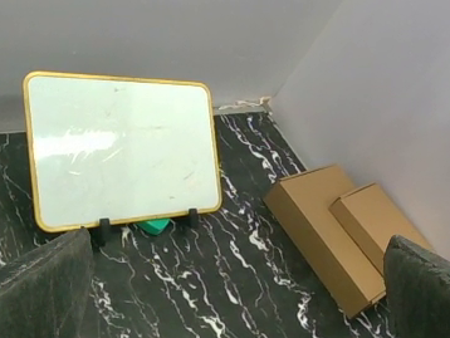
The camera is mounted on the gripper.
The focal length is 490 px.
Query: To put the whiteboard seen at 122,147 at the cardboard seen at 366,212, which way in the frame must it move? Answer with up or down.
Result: Down
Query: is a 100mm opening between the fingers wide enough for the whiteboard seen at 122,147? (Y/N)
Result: N
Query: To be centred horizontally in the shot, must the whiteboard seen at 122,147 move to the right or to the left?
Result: Right
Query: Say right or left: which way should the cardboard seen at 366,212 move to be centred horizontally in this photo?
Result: Left
